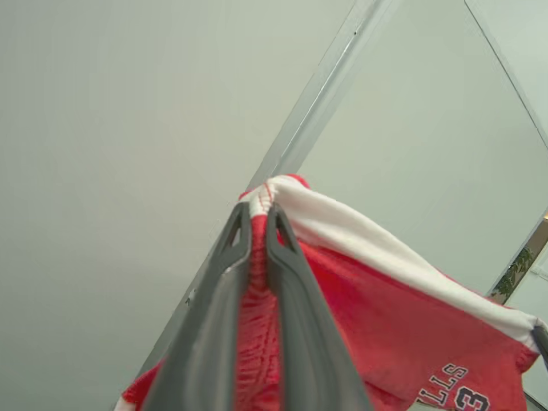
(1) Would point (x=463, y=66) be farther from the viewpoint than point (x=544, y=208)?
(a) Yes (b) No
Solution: (b)
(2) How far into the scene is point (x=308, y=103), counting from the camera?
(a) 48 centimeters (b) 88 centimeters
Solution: (a)
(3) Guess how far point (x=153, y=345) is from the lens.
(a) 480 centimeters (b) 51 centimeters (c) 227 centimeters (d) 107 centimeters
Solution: (b)
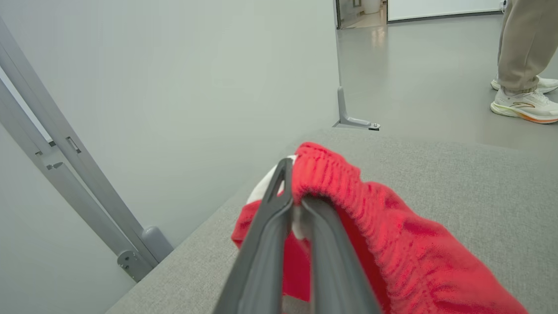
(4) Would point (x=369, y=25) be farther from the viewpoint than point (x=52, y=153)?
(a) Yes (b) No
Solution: (a)
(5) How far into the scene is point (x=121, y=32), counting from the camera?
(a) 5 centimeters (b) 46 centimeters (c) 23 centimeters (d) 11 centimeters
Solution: (b)
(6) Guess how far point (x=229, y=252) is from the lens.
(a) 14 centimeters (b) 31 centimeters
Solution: (b)
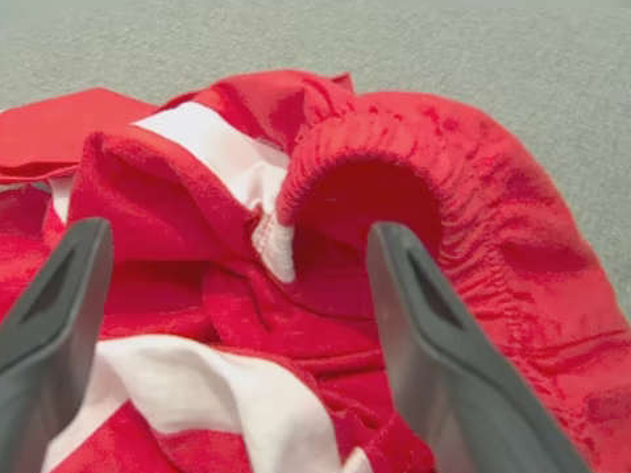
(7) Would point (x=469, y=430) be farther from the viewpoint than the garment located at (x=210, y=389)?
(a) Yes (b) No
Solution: (b)
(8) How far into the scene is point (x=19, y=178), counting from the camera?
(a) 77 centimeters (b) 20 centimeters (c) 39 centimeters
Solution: (b)
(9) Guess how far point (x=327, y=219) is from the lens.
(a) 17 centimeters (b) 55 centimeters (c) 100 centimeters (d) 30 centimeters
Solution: (a)
